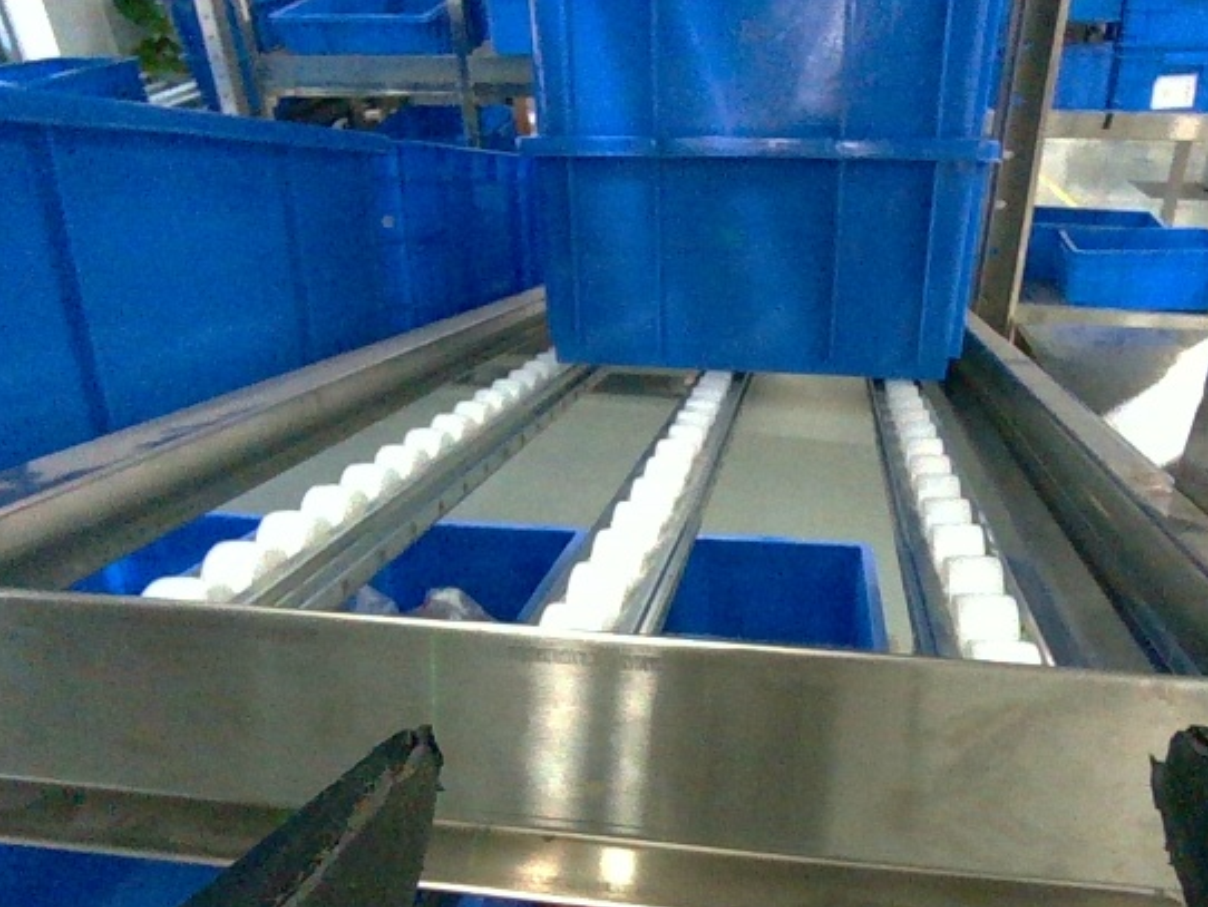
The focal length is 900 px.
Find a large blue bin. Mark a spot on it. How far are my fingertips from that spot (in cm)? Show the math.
Where the fingertips would meet: pixel (787, 754), depth ≈ 10.1 cm
Large blue bin: pixel (763, 188), depth ≈ 64.6 cm
Forward = object depth - fingertip depth = 64.6 - 10.1 = 54.5 cm
Right of the fingertips ≈ 3.1 cm
Down from the fingertips ≈ -28.7 cm
Straight-line distance = √(forward² + right² + down²) = √(54.5² + 3.1² + (-28.7)²) = 61.7 cm
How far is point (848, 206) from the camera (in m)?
0.64
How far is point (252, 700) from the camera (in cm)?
26.7
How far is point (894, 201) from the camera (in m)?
0.63
